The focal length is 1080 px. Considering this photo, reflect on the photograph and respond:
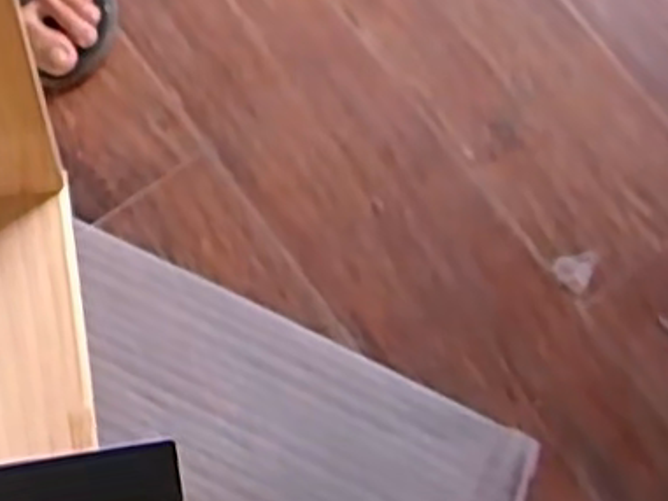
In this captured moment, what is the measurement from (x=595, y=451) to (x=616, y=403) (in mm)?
39

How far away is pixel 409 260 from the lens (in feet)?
2.803

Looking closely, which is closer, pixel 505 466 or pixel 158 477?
pixel 158 477

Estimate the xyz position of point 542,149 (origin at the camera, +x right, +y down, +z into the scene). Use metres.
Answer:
(0.165, -0.081, 0.893)

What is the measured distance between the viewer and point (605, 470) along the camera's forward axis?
834 millimetres

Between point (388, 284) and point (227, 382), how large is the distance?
147 millimetres

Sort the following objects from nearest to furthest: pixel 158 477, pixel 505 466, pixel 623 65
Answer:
pixel 158 477
pixel 505 466
pixel 623 65

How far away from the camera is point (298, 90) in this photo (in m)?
0.882

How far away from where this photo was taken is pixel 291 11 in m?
0.897

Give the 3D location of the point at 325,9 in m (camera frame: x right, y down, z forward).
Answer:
(-0.008, -0.201, 0.902)

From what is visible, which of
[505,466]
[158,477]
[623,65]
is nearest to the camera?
[158,477]

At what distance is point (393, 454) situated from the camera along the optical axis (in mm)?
812

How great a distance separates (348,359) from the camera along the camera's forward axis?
82.6 cm

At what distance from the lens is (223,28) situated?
0.884 metres

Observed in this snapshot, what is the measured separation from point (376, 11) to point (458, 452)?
36.5 cm

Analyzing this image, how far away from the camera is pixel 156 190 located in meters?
0.843

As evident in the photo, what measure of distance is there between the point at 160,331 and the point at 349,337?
0.476ft

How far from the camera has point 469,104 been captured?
0.893 metres

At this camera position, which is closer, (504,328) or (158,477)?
(158,477)

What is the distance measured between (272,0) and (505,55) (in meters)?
0.196

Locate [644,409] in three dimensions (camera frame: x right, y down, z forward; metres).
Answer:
(0.230, 0.119, 0.847)

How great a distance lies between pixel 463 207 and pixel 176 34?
0.271 m
